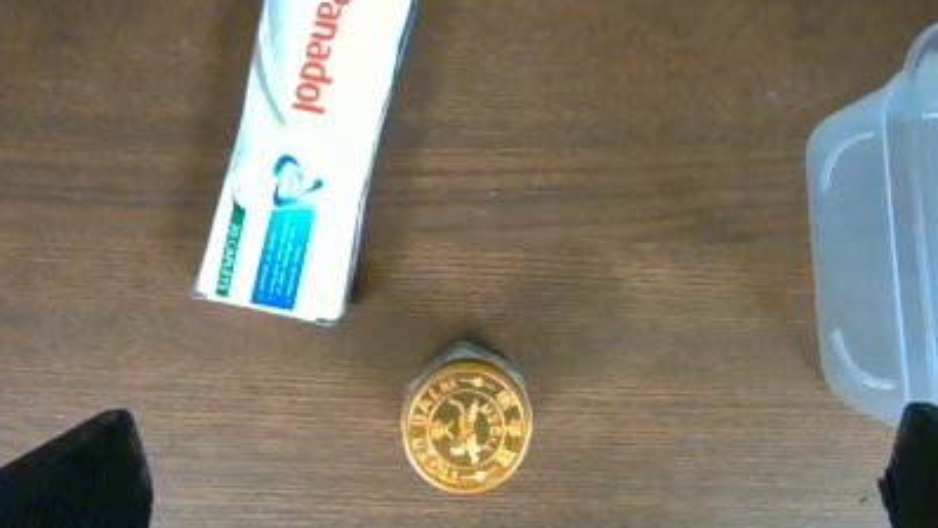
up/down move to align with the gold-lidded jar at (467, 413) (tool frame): down: 9.2 centimeters
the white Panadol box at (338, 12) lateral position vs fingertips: left: 6.5 centimeters
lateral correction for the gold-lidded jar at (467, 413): left
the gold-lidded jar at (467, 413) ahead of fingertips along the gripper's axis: 10.4 centimeters
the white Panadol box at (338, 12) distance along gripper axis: 19.5 centimeters
